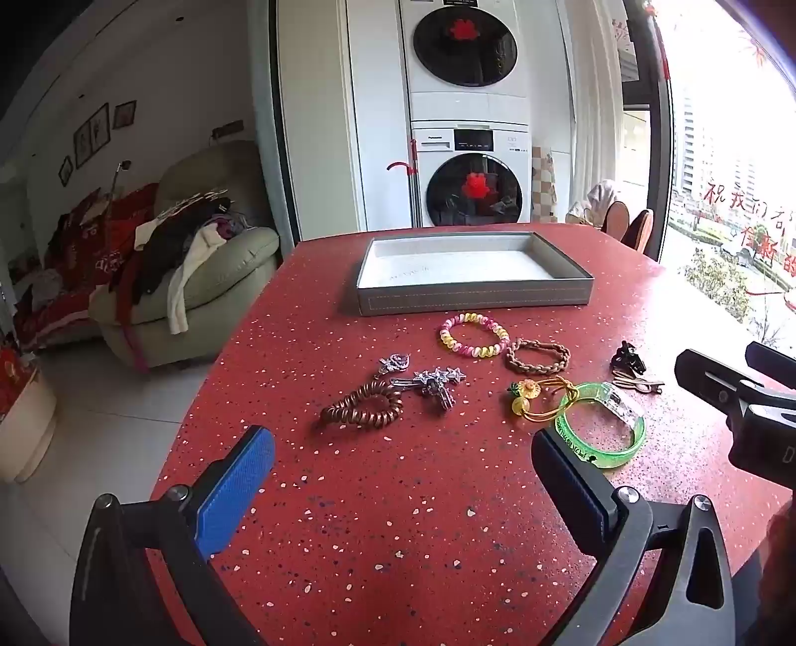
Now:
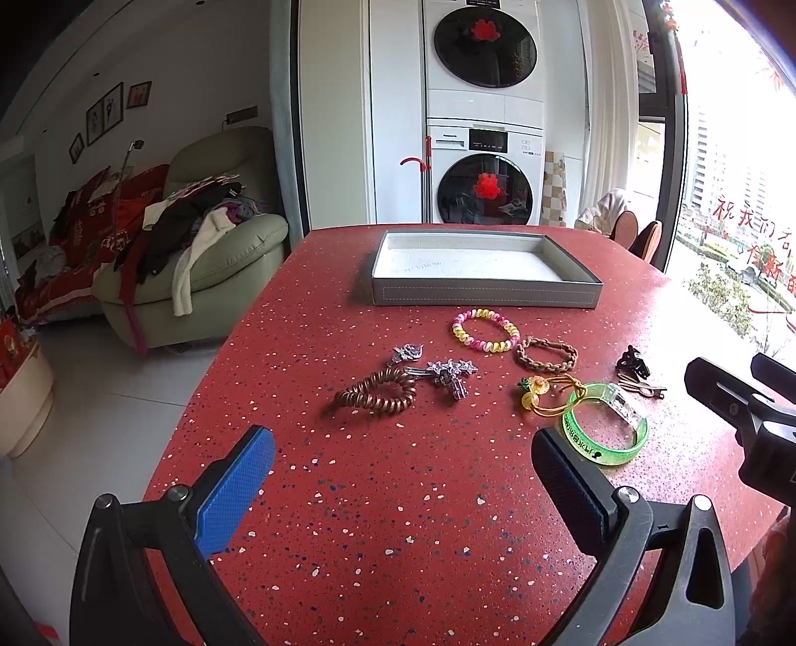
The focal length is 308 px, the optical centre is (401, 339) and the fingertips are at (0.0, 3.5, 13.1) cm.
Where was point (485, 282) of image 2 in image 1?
[473, 285]
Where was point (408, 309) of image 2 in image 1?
[396, 318]
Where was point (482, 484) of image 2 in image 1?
[472, 495]
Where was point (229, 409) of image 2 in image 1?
[221, 429]
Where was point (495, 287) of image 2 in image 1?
[483, 290]
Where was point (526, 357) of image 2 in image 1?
[516, 360]
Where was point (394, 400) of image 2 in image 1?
[380, 413]
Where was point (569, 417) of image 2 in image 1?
[561, 421]
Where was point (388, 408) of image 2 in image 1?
[374, 421]
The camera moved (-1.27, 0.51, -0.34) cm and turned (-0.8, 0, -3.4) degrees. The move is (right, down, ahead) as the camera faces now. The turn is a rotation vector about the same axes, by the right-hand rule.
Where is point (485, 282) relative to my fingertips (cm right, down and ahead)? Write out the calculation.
Same point in image 1: (473, 285)
Lens distortion: too large to triangulate
Depth ≈ 32.8 cm
Right of the camera ≈ 9.3 cm
Down from the camera ≈ -6.4 cm
From the fingertips = (right, down, depth) - fingertips = (9.3, -6.4, 32.8) - (0.0, 3.5, 13.1) = (9.3, -9.9, 19.7) cm
Between the fingers? no
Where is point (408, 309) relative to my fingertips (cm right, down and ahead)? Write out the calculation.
Same point in image 1: (396, 318)
Lens distortion: small
Corrected for the turn = (396, 318) rotated by (0.8, 0, 3.4) degrees = (397, 313)
Shift in x = 397 - 408 = -11 px
Pixels from centre = 397 - 401 = -4 px
Depth = (focal length × move right - pixels from centre × move ahead) / shift = (308 × (-1.27) - (-4) × (-0.34)) / (-11) = (-391.16 - 1.36) / (-11) = -392.52 / (-11) = 35.7 cm
Right of the camera = (x - centre x) × depth / focal length = (408 - 401) × 35.7 / 308 = 0.8 cm
Down from the camera = (y - centre y) × depth / focal length = (309 - 339) × 35.7 / 308 = -3.5 cm
From the fingertips = (right, down, depth) - fingertips = (0.8, -3.5, 35.7) - (0.0, 3.5, 13.1) = (0.8, -7.0, 22.6) cm
Between the fingers? no
